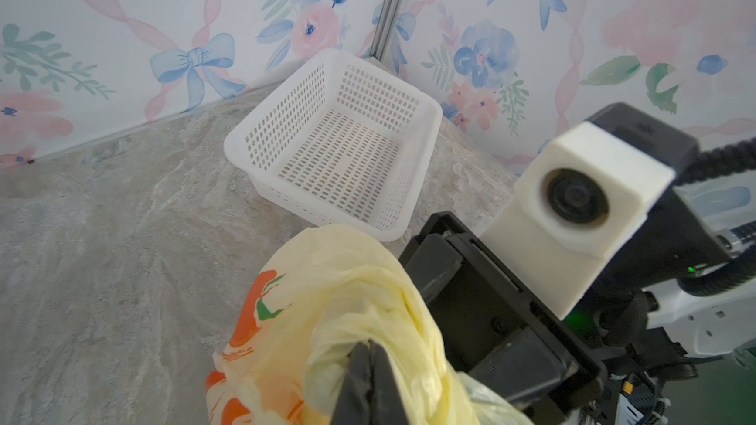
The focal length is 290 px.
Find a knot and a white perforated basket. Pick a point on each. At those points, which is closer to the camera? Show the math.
Knot: pixel (197, 53), depth ≈ 50.3 cm
White perforated basket: pixel (333, 144), depth ≈ 57.4 cm
Comparison: 50.3 < 57.4
Answer: knot
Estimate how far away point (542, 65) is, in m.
0.62
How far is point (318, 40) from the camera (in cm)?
67.9
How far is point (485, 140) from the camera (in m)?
0.76
